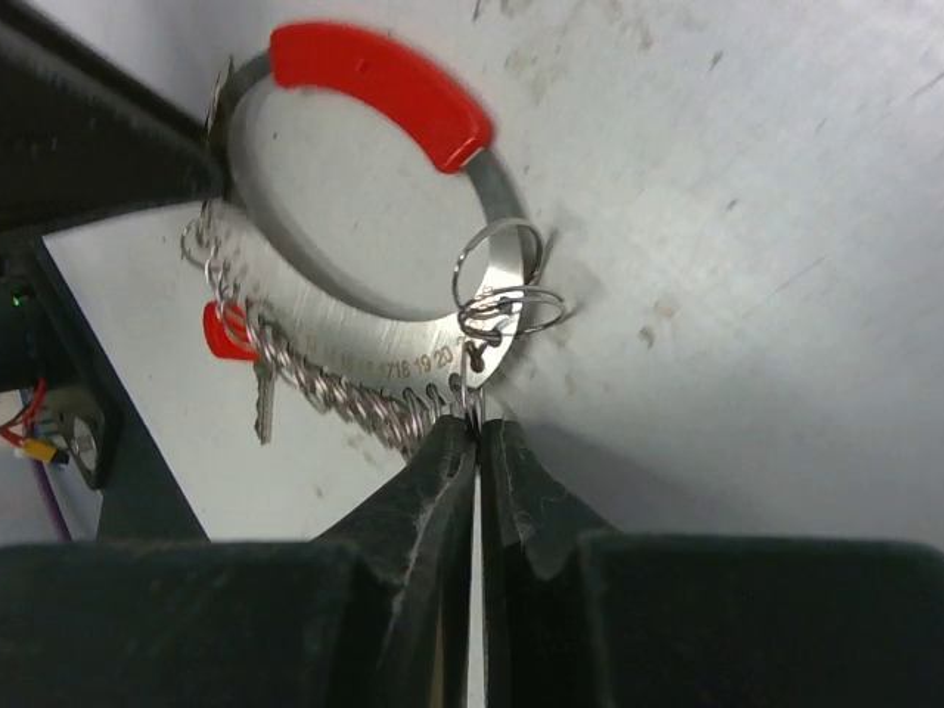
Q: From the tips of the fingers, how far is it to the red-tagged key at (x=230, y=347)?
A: about 5.0 inches
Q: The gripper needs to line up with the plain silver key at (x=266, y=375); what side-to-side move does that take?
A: left 3.0 inches
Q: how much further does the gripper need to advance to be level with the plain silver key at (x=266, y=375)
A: about 2.3 inches
